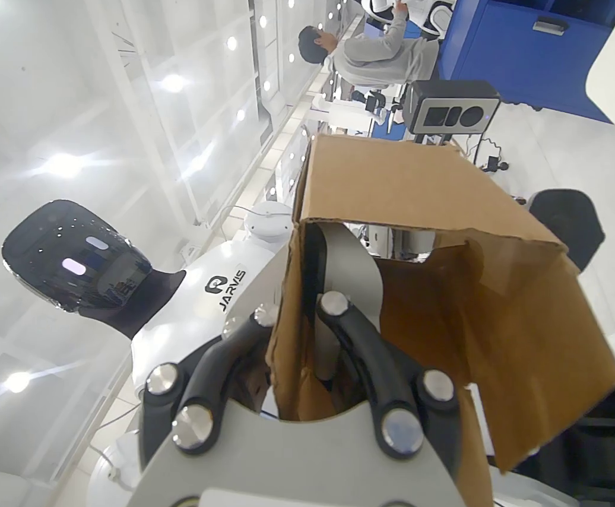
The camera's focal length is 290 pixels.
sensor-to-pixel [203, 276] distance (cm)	44.0
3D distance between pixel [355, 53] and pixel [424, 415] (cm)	208.1
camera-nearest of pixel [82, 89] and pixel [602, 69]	pixel [602, 69]
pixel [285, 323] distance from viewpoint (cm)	9.0
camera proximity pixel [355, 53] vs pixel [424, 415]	pixel [424, 415]
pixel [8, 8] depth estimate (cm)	197.2
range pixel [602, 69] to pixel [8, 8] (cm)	398.5
